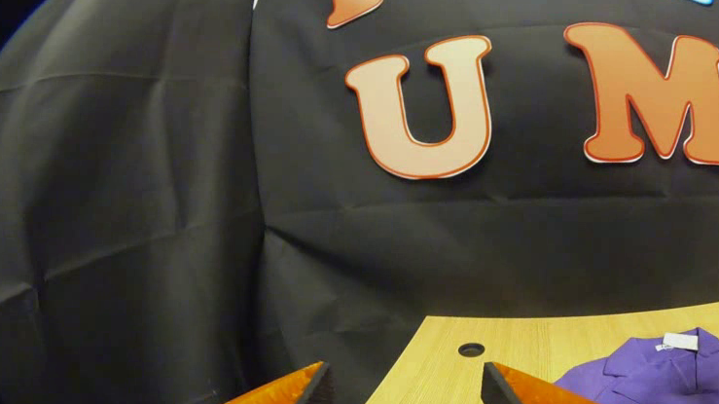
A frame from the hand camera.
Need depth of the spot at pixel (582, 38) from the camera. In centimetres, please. It's 42.0 cm away.
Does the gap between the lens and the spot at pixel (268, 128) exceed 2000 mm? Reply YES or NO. NO
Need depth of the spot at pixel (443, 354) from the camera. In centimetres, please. Its depth is about 52.8 cm.
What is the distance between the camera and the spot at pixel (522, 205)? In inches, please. Close to 22.5 in.
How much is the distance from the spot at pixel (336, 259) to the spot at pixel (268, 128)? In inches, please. About 18.4 in, straight-line.
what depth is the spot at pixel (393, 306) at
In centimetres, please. About 77.9 cm.
